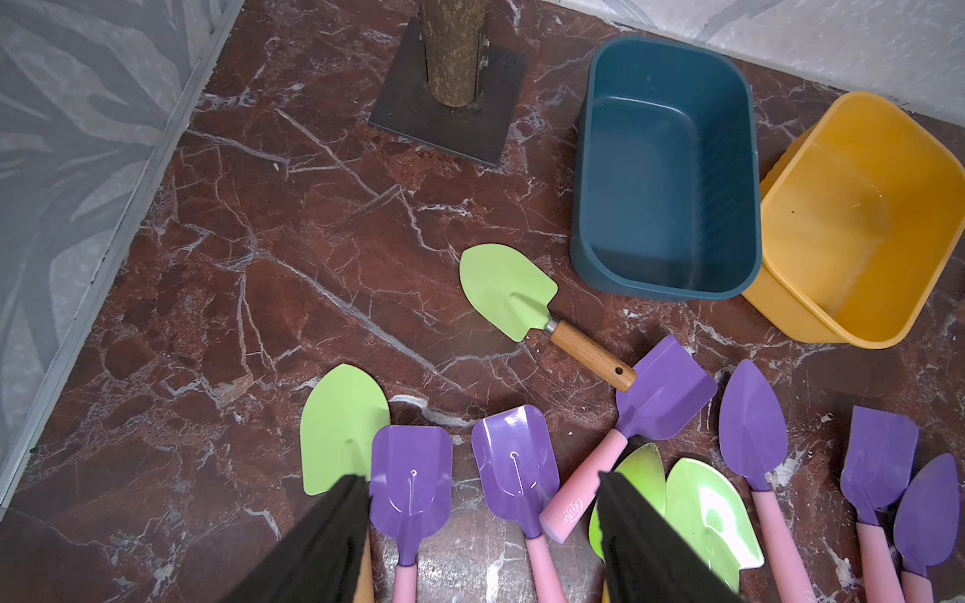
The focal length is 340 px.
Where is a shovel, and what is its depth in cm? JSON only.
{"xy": [510, 290], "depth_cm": 33.7}
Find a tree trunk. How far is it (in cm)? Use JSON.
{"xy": [447, 21], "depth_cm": 28.3}
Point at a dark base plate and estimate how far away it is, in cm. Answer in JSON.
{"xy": [467, 130], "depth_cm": 36.9}
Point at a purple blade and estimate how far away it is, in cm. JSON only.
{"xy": [752, 415], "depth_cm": 32.9}
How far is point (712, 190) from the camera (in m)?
0.358
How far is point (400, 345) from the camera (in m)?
0.319
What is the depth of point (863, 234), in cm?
38.9
